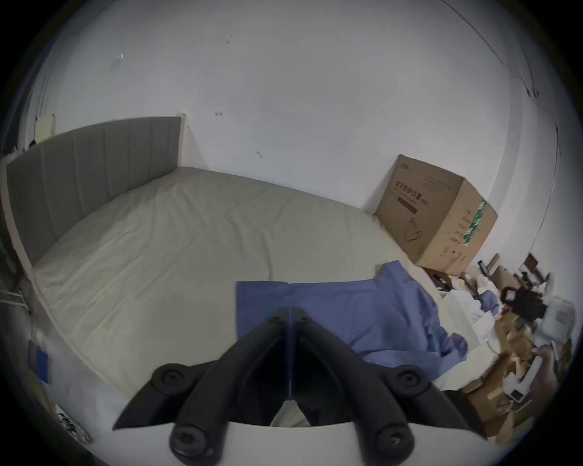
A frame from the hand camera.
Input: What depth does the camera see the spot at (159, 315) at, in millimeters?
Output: about 254 millimeters
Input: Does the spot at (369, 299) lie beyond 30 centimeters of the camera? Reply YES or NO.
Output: YES
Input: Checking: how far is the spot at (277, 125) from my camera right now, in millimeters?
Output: about 933 millimeters
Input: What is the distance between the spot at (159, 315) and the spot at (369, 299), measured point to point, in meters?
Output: about 0.529 meters
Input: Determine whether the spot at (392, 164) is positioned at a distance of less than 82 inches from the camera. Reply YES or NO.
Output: YES
